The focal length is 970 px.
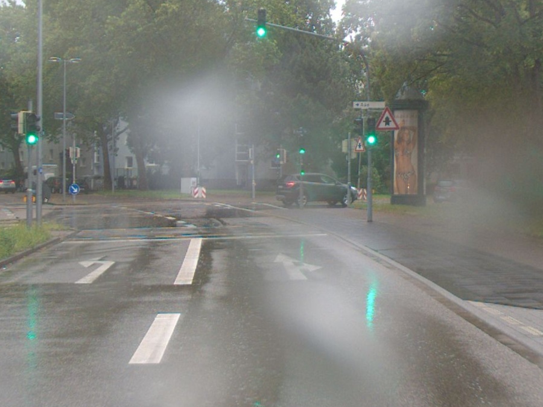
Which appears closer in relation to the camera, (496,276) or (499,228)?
(496,276)

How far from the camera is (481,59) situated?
2910 cm

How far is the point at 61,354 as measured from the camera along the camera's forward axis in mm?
8675

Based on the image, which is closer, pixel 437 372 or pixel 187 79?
pixel 437 372

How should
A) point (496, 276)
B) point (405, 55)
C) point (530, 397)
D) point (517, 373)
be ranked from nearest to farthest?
point (530, 397)
point (517, 373)
point (496, 276)
point (405, 55)

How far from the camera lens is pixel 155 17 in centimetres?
6645

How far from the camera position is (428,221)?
29562mm

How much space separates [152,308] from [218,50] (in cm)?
5799

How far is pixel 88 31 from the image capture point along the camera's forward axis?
68169mm

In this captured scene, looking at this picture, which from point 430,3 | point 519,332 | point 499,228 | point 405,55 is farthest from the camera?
point 405,55

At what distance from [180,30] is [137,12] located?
10.4ft

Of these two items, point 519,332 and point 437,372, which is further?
point 519,332

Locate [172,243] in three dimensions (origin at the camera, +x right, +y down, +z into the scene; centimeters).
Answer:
(-229, 90, 2285)

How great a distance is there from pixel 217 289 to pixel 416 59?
23550mm

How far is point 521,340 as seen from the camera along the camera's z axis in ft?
30.1

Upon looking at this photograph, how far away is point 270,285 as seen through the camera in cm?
1388

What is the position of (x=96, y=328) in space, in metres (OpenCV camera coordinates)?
(-1.75, 1.20, 9.94)

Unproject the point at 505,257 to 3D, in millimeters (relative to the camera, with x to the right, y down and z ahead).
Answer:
(4269, 931, 17595)

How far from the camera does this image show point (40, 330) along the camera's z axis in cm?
1013

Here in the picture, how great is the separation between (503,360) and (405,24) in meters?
22.7

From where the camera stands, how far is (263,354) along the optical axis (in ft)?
28.1

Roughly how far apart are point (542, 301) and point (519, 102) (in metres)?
18.0

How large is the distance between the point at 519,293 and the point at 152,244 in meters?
12.0
